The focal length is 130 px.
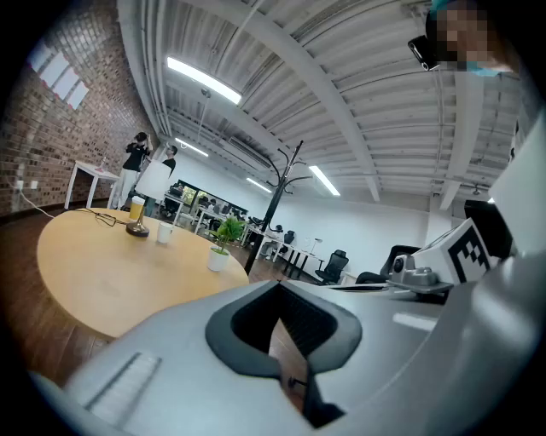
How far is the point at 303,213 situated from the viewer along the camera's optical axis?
477.3 cm

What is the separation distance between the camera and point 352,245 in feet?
10.577

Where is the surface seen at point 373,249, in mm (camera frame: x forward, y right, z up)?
(2815, 2471, -846)

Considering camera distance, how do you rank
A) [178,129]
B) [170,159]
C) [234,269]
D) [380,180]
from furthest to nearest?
[178,129]
[380,180]
[170,159]
[234,269]

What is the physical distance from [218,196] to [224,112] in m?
3.890

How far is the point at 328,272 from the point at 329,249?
0.680 m

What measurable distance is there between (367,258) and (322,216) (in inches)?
74.69

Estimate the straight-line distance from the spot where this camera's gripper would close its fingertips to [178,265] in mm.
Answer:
567

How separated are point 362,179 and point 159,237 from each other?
386.2 cm

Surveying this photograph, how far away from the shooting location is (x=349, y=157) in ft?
8.028

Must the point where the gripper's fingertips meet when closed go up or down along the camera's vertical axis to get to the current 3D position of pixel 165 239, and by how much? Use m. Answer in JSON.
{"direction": "down", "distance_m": 0.070}

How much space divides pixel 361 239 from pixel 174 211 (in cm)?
584.0

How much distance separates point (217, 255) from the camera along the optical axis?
21.72 inches

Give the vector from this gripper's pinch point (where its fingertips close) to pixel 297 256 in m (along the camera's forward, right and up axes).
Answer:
(3.187, 0.539, -1.019)

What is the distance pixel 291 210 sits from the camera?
5214 millimetres

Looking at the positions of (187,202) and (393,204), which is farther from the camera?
(187,202)

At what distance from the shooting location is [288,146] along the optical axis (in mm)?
2990

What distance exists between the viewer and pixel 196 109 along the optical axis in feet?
7.859

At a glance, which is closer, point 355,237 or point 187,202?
point 355,237

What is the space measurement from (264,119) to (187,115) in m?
2.383

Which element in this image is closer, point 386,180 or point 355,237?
point 386,180

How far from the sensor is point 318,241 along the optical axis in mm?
3360

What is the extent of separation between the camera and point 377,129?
4.763 ft

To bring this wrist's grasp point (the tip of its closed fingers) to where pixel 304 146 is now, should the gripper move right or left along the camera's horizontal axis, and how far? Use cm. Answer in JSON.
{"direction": "right", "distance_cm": 62.5}

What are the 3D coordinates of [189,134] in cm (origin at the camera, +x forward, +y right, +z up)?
(382.4, -322.4, 303.3)

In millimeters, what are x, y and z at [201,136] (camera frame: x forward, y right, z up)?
(3060, -2134, 2279)

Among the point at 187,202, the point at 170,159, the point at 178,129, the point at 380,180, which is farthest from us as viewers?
the point at 187,202
